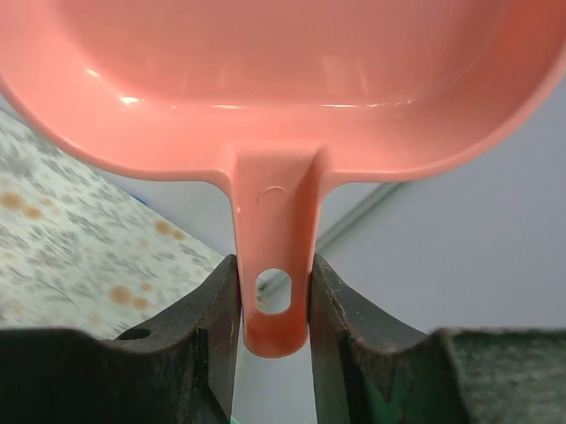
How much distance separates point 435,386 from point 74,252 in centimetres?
78.0

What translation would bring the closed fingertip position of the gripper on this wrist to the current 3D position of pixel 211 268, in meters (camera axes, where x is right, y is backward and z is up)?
(-0.161, -0.729, -0.111)

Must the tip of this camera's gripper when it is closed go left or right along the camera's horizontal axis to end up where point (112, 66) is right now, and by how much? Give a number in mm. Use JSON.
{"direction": "left", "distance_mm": 47}

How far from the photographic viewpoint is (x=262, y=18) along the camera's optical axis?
10.6 centimetres

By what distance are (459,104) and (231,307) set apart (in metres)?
0.085

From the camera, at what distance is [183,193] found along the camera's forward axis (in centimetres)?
85.1

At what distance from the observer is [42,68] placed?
0.095 m

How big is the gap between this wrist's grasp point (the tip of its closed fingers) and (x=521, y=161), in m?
0.508

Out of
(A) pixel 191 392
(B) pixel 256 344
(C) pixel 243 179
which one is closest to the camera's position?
(A) pixel 191 392

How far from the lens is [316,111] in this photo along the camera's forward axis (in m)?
0.118

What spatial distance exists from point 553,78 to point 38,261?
0.753 m

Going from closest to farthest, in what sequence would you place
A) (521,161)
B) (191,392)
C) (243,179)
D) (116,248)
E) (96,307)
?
(191,392) → (243,179) → (521,161) → (96,307) → (116,248)

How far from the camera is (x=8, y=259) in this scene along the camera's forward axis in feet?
2.047

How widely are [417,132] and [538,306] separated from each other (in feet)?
1.522

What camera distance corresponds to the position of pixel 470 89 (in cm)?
10.6

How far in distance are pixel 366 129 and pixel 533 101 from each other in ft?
0.135

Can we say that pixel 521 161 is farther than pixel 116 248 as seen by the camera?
No

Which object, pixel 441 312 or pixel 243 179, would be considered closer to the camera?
pixel 243 179

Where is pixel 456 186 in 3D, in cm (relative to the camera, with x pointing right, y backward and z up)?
(26.8, -59.3, 3.9)

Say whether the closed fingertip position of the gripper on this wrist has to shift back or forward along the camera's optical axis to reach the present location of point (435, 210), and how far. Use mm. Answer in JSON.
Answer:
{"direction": "forward", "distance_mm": 456}

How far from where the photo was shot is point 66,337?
0.033 metres

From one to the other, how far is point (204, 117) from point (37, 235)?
2.314 feet

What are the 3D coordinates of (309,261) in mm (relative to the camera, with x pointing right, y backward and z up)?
(8, -123, -16)

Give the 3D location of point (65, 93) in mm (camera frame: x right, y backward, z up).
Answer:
(-57, -100, 31)

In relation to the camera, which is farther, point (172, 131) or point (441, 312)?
point (441, 312)

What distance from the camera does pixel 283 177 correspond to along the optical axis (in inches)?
4.29

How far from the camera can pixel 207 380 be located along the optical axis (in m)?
0.073
